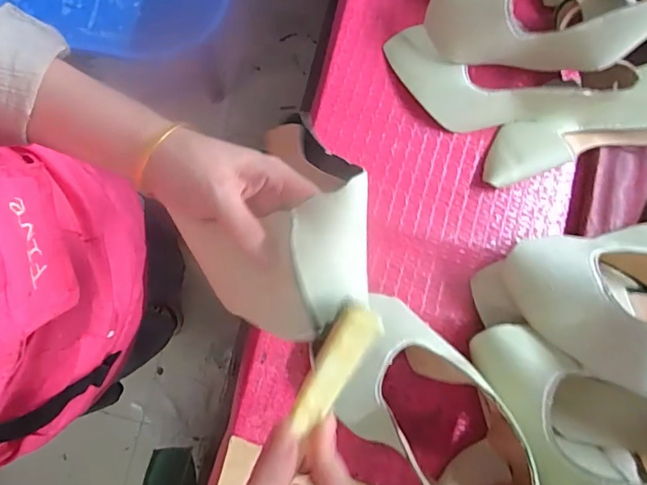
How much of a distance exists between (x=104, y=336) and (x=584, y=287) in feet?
1.559

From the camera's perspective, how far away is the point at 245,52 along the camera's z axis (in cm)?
138.0

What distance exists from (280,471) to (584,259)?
39.8cm

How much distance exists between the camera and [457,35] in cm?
55.8

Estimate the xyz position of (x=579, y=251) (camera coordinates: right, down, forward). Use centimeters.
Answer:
(24.7, 0.5, 52.4)

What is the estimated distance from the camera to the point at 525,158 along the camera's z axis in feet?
1.968

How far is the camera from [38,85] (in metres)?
0.258

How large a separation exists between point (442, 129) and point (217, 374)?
91.9cm

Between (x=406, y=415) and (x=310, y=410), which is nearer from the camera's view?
(x=310, y=410)

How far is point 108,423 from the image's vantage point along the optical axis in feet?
4.013

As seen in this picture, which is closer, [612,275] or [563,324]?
[563,324]

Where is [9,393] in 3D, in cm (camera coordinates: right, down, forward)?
(-23.9, 11.4, 34.2)

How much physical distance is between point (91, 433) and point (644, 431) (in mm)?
1171

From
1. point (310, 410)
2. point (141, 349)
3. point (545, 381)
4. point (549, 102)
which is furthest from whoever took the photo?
point (141, 349)

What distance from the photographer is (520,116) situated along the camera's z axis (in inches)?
24.05

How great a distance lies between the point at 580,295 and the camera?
1.676 ft

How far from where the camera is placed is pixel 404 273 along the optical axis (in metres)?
0.585

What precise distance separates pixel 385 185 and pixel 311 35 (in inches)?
38.73

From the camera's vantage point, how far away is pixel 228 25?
4.542 feet

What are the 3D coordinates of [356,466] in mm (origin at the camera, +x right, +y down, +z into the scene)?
(30, 246, 577)

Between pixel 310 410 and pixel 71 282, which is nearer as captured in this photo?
pixel 310 410

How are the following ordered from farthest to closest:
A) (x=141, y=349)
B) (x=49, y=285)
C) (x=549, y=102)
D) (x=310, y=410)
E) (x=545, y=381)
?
(x=141, y=349)
(x=549, y=102)
(x=545, y=381)
(x=49, y=285)
(x=310, y=410)

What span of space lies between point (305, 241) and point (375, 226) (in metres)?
0.335
